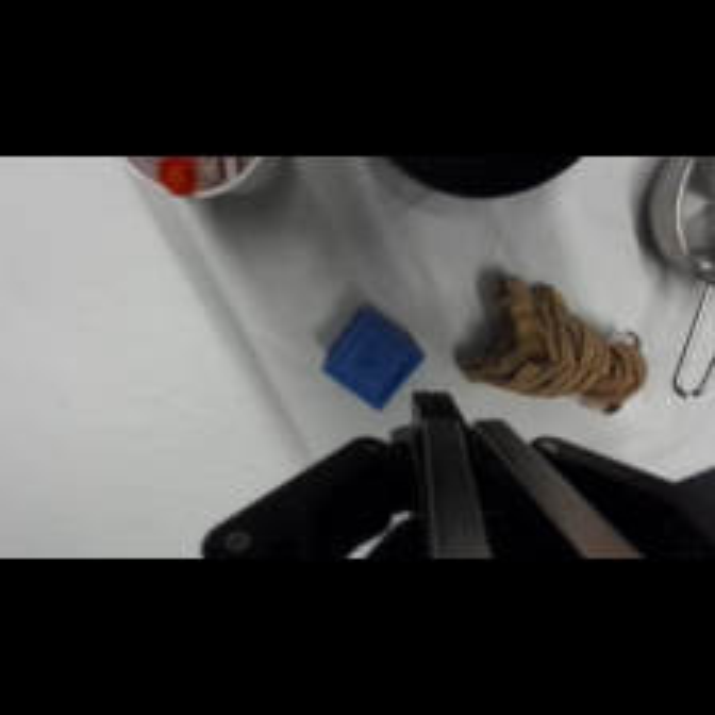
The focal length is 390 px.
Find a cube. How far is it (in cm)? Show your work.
Pixel: (375, 355)
Endpoints: (339, 333), (403, 381)
Apparent size = sqrt((403 - 339)**2 + (381 - 333)**2) = 80 px
Actual size ~ 5.9 cm
Depth = focal length * actual size / apparent size = 390 * 5.9 / 80 = 28.8 cm
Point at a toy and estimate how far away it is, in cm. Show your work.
Pixel: (550, 349)
Endpoints: (548, 397), (573, 314)
Apparent size = sqrt((573 - 548)**2 + (397 - 314)**2) = 87 px
Actual size ~ 6.1 cm
Depth = focal length * actual size / apparent size = 390 * 6.1 / 87 = 27.3 cm
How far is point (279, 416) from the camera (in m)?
0.347
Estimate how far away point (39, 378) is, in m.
0.333
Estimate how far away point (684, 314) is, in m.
0.329
